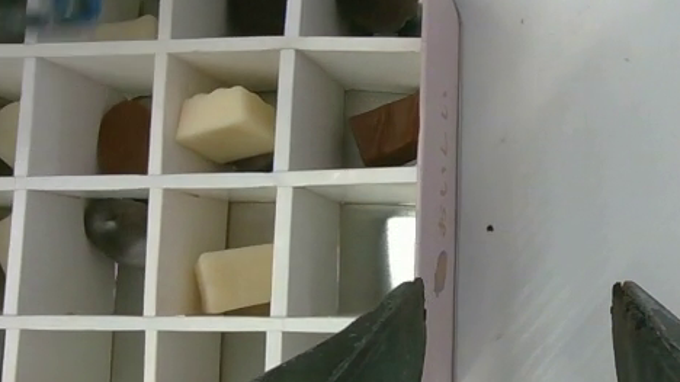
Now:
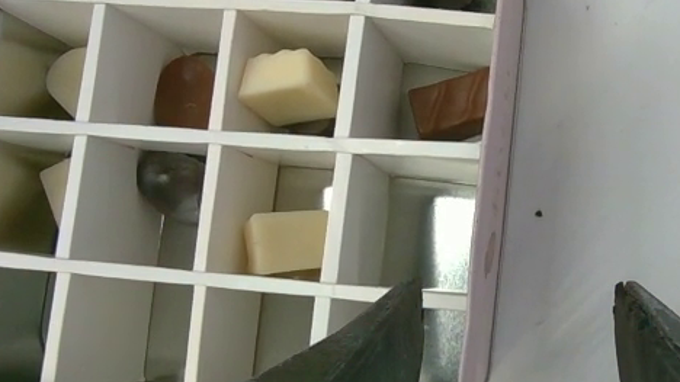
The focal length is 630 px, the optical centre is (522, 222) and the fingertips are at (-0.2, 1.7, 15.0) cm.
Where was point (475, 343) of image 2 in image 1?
[435, 360]
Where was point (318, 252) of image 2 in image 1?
[267, 286]
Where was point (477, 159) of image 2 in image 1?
[416, 181]
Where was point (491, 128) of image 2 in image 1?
[427, 150]
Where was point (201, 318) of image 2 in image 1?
[154, 363]
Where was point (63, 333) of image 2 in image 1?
out of view
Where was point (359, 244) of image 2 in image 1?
[310, 275]
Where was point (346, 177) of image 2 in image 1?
[288, 211]
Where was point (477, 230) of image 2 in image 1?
[420, 252]
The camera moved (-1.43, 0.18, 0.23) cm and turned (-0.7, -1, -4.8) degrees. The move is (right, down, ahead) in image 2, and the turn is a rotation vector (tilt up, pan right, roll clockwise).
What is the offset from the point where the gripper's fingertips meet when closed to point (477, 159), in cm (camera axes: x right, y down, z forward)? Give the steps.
Same point in image 1: (416, 181)
Lens distortion: small
Without the rotation = (416, 181) rotated by (0.7, 1, 4.8) degrees = (431, 165)
Disparity in x = 431 − 477 = -46 px
Pixels from centre = 431 − 522 = -91 px
Depth = (focal length × move right − pixels from centre × move ahead) / disparity = (630 × (-1.43) − (-91) × 0.23) / (-46) = (-900.9 − (-20.93)) / (-46) = -879.97 / (-46) = 19.1 cm
Right of the camera = (x − centre x) × depth / focal length = (477 − 522) × 19.1 / 630 = -1.4 cm
Down from the camera = (y − centre y) × depth / focal length = (159 − 222) × 19.1 / 630 = -1.9 cm
From the fingertips = (right, down, depth) − fingertips = (-1.4, -1.9, 19.1) − (-0.2, 1.7, 15.0) = (-1.2, -3.6, 4.1) cm
Between the fingers? no
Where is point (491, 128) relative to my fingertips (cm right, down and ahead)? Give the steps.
Same point in image 1: (427, 150)
Lens distortion: small
Without the rotation = (427, 150) rotated by (0.7, 1, 4.8) degrees = (445, 135)
Disparity in x = 445 − 491 = -46 px
Pixels from centre = 445 − 522 = -77 px
Depth = (focal length × move right − pixels from centre × move ahead) / disparity = (630 × (-1.43) − (-77) × 0.23) / (-46) = (-900.9 − (-17.71)) / (-46) = -883.19 / (-46) = 19.2 cm
Right of the camera = (x − centre x) × depth / focal length = (491 − 522) × 19.2 / 630 = -0.9 cm
Down from the camera = (y − centre y) × depth / focal length = (128 − 222) × 19.2 / 630 = -2.9 cm
From the fingertips = (right, down, depth) − fingertips = (-0.9, -2.9, 19.2) − (-0.2, 1.7, 15.0) = (-0.7, -4.6, 4.2) cm
Between the fingers? no
